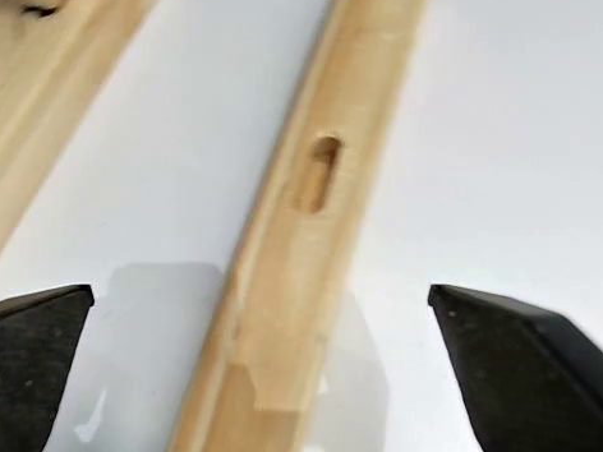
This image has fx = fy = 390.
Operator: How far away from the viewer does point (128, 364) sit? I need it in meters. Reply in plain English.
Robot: From where the picture was taken, point (128, 364) is about 0.125 meters away.
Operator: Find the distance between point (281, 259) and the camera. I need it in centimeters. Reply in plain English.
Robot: From the viewpoint of this photo, point (281, 259) is 11.7 centimeters away.
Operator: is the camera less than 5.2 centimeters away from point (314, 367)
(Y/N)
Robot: N
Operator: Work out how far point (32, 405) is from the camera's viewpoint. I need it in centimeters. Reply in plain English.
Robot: From where the picture was taken, point (32, 405) is about 6.9 centimeters away.
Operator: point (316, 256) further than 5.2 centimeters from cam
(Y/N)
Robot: Y
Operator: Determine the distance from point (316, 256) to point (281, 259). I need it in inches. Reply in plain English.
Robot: The estimated distance from point (281, 259) to point (316, 256) is 0.4 inches.
